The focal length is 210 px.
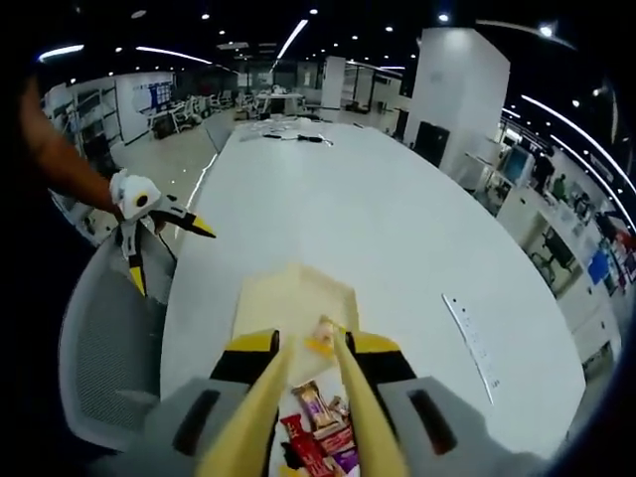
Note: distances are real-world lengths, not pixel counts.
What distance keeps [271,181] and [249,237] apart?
0.289 m

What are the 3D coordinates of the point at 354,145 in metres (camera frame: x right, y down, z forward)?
(0.229, -0.553, 1.114)

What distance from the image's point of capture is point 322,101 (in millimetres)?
5118

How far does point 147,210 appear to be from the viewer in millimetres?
274

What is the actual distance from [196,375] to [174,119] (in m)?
6.205

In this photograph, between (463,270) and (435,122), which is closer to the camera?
(463,270)

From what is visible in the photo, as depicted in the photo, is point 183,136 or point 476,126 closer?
point 476,126

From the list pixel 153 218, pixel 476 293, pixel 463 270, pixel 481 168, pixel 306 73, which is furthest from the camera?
pixel 306 73

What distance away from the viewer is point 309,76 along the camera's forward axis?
4691 millimetres

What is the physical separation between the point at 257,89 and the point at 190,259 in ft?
21.479

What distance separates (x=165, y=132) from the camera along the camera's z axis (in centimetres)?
407.2

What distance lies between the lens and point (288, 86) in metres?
4.902

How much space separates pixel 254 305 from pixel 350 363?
0.996ft

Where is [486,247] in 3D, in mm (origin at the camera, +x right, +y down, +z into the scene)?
(587, 25, 539)

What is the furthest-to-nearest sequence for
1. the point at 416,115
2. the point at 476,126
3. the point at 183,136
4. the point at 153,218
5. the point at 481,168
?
the point at 183,136
the point at 416,115
the point at 481,168
the point at 476,126
the point at 153,218

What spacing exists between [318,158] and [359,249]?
1.883 feet

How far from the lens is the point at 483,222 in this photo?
660 mm

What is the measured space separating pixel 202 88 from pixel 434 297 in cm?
725.6

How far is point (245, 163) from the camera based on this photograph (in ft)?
2.651

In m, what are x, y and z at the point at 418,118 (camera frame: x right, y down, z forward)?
(1.561, -1.831, 2.472)

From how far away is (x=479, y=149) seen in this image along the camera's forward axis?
1788 mm

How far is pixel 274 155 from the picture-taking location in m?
0.888

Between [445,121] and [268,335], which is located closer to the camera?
[268,335]
